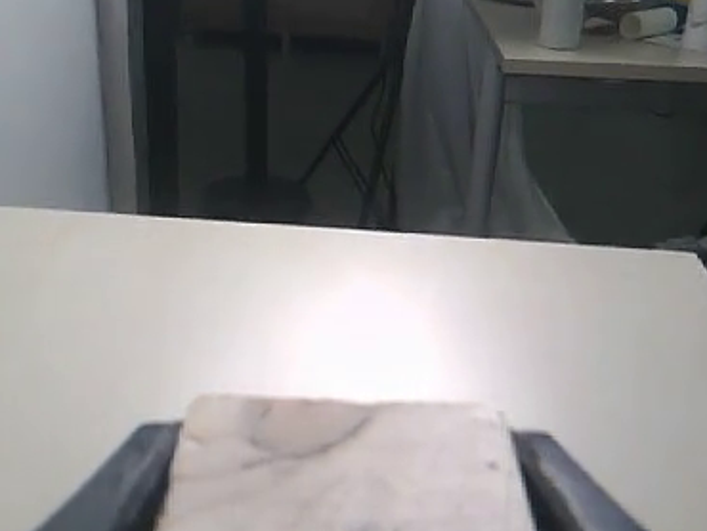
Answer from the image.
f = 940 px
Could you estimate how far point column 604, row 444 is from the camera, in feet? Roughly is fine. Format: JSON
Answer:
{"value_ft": 2}
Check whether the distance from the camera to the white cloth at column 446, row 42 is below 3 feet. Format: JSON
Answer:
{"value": false}
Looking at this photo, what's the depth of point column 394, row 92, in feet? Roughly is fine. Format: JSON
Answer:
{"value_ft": 9}
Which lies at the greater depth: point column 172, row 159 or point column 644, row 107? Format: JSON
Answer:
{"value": "point column 172, row 159"}
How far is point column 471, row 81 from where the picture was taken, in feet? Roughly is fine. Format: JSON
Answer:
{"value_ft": 7}
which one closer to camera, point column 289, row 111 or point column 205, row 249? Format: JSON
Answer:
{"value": "point column 205, row 249"}
